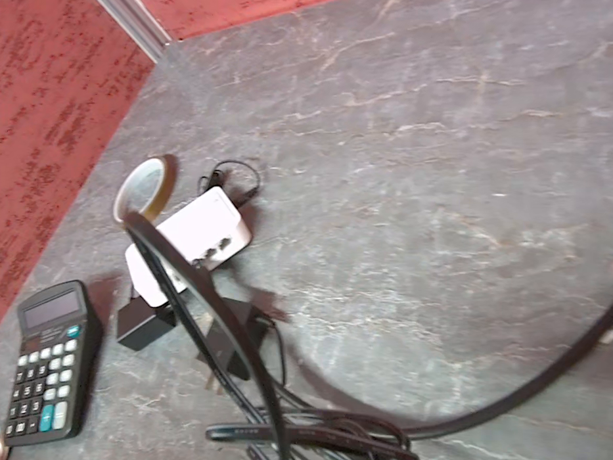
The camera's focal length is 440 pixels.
What is the distance between the camera and the spot at pixel column 238, row 91? Reply in plain English.
About 53.3 cm.
Distance of the spot at pixel column 78, row 382 from camera < 30 cm? True or false?
False.
Please give distance of the spot at pixel column 339, row 312 from the spot at pixel column 71, row 233. Reply in plain English.
~46.3 cm
